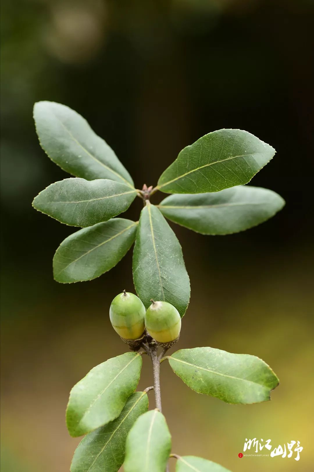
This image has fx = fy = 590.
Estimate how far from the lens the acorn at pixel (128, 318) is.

20.8 cm.

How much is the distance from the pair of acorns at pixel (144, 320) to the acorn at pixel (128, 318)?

0.7 cm.

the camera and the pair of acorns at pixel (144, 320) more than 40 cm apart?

No.

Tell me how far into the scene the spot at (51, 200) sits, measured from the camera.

21.0 cm.

